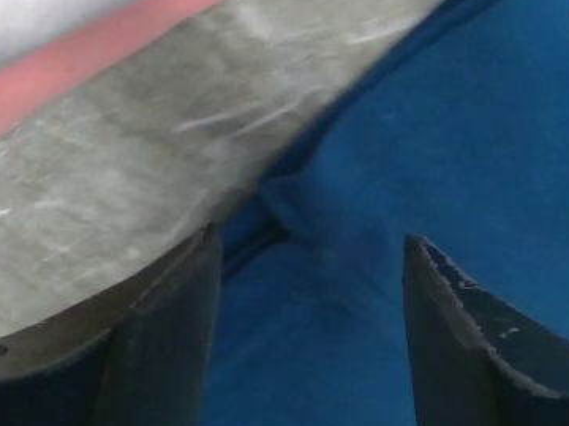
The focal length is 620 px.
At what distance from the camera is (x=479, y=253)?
211 mm

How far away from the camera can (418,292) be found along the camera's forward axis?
118 millimetres

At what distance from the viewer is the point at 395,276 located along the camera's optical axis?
0.205 metres

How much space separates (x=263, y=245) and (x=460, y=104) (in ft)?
0.246

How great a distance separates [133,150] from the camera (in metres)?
0.172

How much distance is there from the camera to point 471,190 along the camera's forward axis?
20.0cm

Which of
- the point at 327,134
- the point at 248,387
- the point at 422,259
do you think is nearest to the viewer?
the point at 422,259

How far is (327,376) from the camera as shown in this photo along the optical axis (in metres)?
0.213

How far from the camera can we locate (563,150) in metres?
0.203

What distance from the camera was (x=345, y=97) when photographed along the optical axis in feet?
0.593

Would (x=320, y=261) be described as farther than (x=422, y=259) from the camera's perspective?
Yes

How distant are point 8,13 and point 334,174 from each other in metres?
0.123

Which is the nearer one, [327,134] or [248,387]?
[327,134]

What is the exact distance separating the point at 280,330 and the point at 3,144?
0.321 feet

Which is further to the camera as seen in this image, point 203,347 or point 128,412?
point 203,347

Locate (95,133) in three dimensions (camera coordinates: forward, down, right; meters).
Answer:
(0.167, -0.021, -0.050)

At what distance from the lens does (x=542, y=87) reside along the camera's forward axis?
192 millimetres

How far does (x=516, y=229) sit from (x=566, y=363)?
145 millimetres

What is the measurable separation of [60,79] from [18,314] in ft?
0.247

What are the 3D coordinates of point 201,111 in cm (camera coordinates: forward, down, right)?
(17.2, -2.8, -2.3)

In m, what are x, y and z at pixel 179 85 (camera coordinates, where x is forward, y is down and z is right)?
(0.168, -0.034, -0.028)

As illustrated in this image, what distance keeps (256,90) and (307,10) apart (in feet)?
0.087

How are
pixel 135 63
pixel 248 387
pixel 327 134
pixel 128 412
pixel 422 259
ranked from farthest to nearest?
pixel 248 387 > pixel 327 134 > pixel 135 63 > pixel 422 259 > pixel 128 412
